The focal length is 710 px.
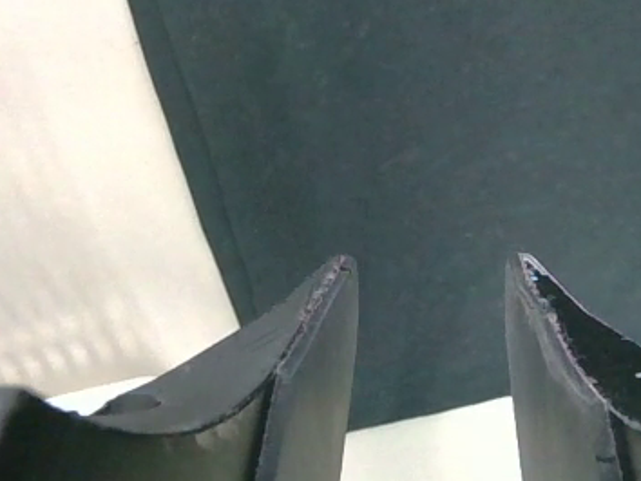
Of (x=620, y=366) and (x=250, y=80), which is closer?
(x=620, y=366)

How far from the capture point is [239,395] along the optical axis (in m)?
0.081

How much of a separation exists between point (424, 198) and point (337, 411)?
15.6 cm

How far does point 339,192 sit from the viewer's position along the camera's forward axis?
0.894 feet

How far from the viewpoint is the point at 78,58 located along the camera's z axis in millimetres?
276

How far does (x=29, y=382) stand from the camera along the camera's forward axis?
314 millimetres

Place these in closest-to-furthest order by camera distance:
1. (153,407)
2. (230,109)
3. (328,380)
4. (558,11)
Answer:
(153,407), (328,380), (558,11), (230,109)

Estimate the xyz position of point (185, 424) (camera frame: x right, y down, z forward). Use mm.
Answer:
(-12, 17, 68)

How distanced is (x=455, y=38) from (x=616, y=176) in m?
0.080

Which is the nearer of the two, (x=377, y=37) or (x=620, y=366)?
(x=620, y=366)

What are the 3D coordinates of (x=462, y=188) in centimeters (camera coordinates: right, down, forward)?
(5.4, -2.0, 26.5)

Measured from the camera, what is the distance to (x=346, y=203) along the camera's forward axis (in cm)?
27.3

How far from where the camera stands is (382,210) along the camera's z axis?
27.2 cm

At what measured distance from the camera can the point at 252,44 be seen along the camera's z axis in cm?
26.4

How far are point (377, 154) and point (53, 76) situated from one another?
0.126 m

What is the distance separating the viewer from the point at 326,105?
10.44 inches

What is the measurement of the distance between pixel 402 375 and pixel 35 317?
0.150 meters

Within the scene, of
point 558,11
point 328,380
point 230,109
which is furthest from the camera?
point 230,109

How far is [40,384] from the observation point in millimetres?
314

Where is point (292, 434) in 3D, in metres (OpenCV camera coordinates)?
(-0.003, 0.023, 0.086)

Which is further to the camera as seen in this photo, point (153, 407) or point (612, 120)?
point (612, 120)

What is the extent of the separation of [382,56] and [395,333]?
108mm

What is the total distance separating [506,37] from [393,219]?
8.1cm
